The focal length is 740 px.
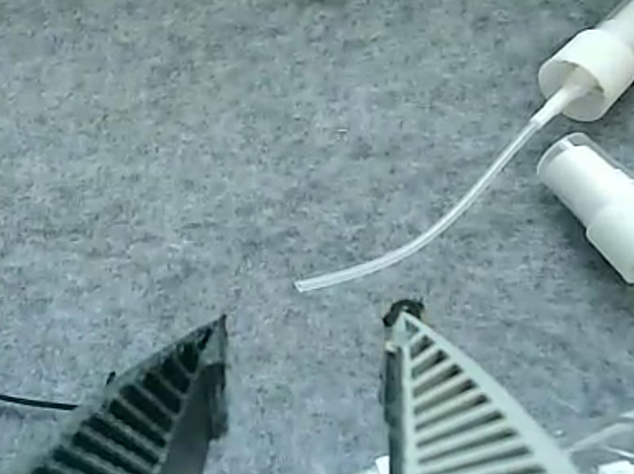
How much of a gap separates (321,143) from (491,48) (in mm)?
66

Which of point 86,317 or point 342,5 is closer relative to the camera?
point 86,317

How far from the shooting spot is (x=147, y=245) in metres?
0.24

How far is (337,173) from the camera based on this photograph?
241mm

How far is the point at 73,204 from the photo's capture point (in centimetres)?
24.9

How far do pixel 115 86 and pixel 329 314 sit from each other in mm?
124

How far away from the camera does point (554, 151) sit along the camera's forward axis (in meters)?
0.22

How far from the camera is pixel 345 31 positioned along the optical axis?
0.27 meters

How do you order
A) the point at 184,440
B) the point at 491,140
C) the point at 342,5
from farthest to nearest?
1. the point at 342,5
2. the point at 491,140
3. the point at 184,440

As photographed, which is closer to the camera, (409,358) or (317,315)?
(409,358)

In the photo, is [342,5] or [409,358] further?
[342,5]

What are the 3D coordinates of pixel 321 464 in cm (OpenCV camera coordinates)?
(0.1, 6.1, 19.9)

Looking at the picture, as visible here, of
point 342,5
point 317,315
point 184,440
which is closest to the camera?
point 184,440

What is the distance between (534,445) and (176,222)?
163 mm

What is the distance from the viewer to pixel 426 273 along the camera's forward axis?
221mm

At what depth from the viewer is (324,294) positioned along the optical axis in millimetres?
222

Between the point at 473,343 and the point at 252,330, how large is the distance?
0.207ft

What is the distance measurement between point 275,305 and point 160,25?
0.424ft

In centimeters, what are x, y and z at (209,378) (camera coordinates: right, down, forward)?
(-1.8, 2.4, 12.5)

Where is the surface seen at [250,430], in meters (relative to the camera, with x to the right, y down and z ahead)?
(-0.019, 0.054, 0.206)

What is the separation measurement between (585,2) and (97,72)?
0.575ft

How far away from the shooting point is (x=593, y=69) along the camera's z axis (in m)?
0.22

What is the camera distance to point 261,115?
25.6cm
